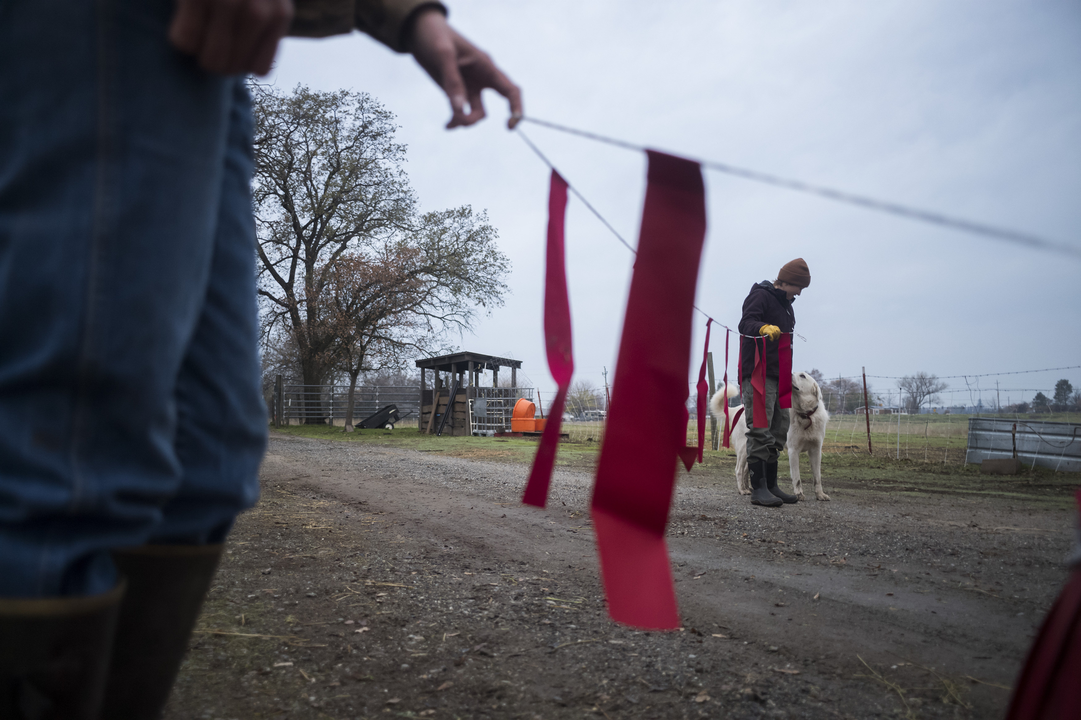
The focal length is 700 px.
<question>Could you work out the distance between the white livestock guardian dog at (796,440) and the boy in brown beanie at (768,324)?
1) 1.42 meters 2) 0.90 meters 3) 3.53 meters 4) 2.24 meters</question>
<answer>2</answer>
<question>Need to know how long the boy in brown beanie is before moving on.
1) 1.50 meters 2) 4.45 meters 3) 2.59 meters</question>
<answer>1</answer>
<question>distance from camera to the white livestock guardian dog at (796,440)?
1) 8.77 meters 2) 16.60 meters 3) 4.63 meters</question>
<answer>3</answer>
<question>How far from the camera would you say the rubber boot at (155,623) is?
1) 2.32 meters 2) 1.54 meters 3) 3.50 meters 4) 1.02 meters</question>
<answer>4</answer>
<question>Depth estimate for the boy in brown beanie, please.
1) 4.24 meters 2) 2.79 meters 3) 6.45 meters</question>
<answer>1</answer>
